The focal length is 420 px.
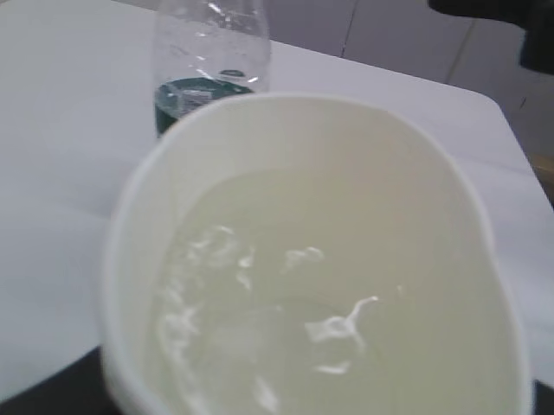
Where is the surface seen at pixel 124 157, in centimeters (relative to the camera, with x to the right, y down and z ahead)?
(-10.4, -2.4, 29.2)

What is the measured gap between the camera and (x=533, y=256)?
0.288 meters

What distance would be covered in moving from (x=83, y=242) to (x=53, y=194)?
1.76 inches

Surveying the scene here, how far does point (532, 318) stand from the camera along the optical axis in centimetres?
24.3

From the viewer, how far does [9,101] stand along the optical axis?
0.319m

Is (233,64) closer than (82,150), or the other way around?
(233,64)

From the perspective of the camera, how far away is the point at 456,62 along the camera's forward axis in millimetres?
1693

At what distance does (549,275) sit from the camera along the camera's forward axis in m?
0.275

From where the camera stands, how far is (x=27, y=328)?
0.614 feet

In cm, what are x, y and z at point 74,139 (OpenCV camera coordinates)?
(-14.0, -3.7, 29.8)

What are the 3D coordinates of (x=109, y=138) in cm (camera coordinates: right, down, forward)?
(-12.0, -3.9, 30.6)

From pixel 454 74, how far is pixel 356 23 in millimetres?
450

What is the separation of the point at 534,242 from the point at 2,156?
14.11 inches

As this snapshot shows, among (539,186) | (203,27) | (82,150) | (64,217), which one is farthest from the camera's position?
(539,186)

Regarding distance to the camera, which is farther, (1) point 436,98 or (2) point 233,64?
(1) point 436,98

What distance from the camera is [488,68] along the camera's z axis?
1.686m

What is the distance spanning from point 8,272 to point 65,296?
3.2 cm

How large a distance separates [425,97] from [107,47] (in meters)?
0.335

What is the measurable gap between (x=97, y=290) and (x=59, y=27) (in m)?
0.344

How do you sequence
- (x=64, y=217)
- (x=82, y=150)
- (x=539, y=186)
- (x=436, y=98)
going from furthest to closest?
(x=436, y=98) → (x=539, y=186) → (x=82, y=150) → (x=64, y=217)

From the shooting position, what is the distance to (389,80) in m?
0.486

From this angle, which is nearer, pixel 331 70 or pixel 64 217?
pixel 64 217

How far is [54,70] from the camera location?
14.47 inches
